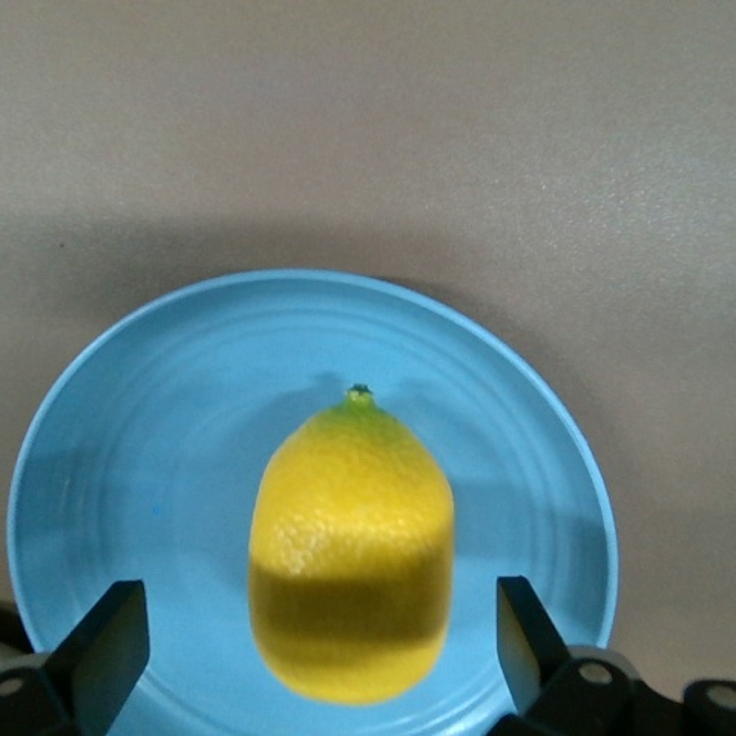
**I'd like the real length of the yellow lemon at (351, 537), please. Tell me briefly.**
Looks like 86 mm.

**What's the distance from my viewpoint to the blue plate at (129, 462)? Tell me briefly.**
Roughly 201 mm.

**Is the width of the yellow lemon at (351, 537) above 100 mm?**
no

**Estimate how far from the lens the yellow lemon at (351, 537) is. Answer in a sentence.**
That's 149 mm.

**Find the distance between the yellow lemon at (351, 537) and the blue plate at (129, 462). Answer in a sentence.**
They're about 93 mm apart.

